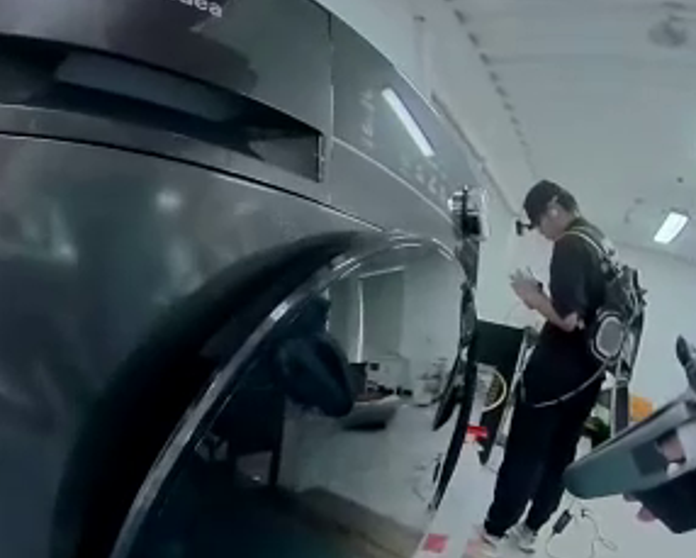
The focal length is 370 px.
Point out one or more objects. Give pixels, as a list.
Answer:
- door (220, 427)

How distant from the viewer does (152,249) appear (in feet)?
0.466

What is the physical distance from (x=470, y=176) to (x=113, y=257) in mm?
420

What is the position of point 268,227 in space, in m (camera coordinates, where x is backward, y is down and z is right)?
(-0.193, -0.027, -0.038)

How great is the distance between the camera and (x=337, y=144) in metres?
0.236

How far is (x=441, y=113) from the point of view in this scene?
38.8 centimetres

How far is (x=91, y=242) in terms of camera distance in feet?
0.398

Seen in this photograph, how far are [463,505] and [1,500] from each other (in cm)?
99.9

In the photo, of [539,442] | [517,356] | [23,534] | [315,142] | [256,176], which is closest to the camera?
[23,534]

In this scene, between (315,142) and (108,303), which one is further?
(315,142)

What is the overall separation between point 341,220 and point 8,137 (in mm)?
179

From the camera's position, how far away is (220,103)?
0.171 metres

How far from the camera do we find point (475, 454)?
0.931 meters

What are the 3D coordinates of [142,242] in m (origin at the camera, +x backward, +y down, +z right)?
(-0.138, -0.019, -0.080)

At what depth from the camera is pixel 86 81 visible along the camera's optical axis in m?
0.121

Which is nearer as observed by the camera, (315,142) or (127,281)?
(127,281)

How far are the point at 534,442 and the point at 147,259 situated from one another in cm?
180.0

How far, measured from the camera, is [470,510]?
863 mm
